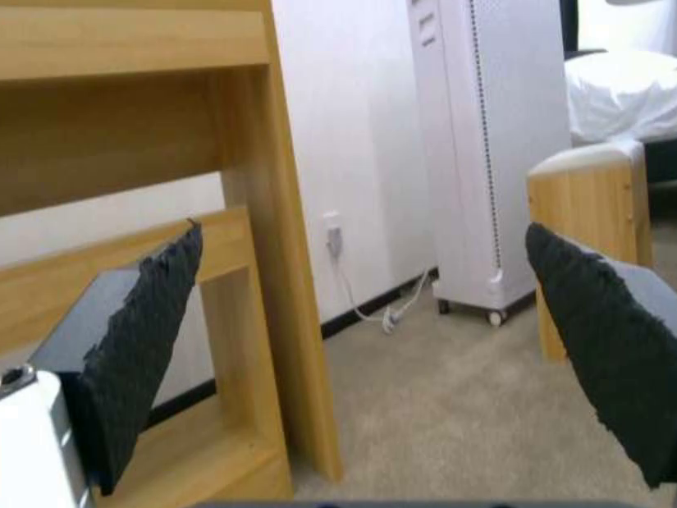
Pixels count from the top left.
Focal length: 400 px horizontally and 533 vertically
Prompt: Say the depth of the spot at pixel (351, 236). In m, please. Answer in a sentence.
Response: The spot at pixel (351, 236) lies at roughly 1.686 m from the camera.

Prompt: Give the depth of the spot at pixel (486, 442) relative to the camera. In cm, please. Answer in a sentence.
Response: The camera is separated from the spot at pixel (486, 442) by 85.7 cm.

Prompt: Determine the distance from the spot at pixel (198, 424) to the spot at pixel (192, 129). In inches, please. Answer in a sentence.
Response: The spot at pixel (192, 129) lies at a distance from the spot at pixel (198, 424) of about 21.2 in.

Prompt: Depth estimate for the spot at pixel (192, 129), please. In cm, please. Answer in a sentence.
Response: Seen from the camera, the spot at pixel (192, 129) lies at a depth of 94.7 cm.

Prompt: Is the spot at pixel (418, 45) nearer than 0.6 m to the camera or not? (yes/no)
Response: No

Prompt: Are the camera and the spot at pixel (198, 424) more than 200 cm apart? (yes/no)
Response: No

